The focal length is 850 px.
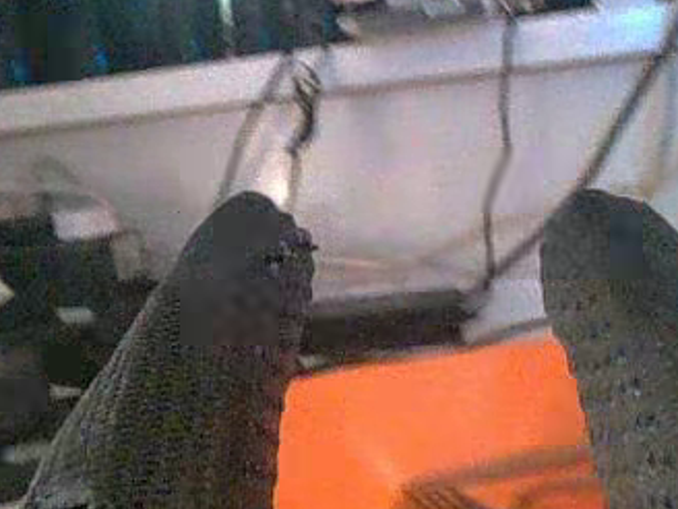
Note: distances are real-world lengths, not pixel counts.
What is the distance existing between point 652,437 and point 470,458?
0.320 metres

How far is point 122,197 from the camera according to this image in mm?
757

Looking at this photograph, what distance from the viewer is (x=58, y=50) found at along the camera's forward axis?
796mm

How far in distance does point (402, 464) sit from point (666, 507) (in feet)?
1.067

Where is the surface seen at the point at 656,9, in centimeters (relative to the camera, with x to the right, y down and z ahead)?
(22.4, -17.2, 57.5)

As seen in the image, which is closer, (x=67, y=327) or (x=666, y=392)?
(x=666, y=392)

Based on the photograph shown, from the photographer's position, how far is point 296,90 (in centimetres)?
62.8

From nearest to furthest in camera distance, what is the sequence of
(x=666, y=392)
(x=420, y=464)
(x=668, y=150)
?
(x=666, y=392)
(x=420, y=464)
(x=668, y=150)

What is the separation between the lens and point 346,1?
71.5cm

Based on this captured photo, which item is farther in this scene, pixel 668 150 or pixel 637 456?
pixel 668 150

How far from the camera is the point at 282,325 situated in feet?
0.307

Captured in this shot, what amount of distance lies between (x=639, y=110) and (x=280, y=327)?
0.554 meters

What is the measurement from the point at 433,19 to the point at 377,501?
347 millimetres

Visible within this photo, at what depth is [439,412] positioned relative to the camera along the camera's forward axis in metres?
0.397

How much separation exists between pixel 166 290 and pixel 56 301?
1.986 ft

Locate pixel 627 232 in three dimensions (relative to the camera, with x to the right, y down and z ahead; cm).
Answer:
(3.0, -0.2, 8.6)

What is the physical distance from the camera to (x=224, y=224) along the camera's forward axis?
0.314ft

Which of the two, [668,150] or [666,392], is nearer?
[666,392]

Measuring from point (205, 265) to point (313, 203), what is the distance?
0.616 m

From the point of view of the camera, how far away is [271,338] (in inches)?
3.48

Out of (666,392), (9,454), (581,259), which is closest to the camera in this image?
(666,392)

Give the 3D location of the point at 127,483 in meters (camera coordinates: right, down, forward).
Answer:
(-0.015, 0.017, 0.063)

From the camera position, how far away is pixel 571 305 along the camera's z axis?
95mm
